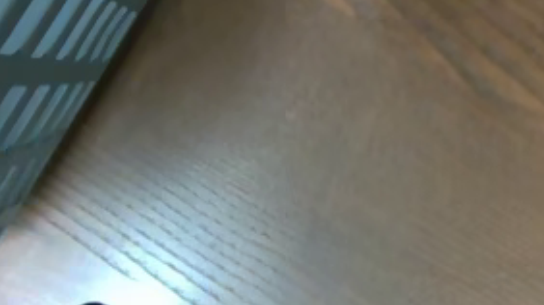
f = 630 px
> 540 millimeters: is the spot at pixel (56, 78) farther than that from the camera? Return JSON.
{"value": false}
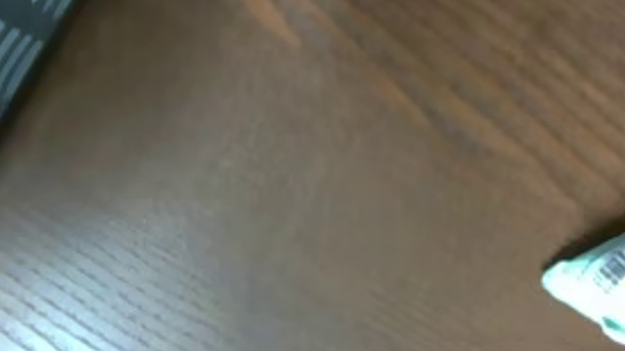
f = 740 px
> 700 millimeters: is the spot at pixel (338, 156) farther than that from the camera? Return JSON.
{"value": false}
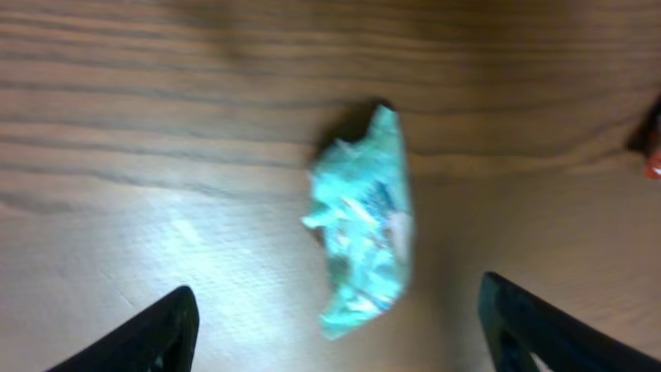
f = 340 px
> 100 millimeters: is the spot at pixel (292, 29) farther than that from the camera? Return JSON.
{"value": true}
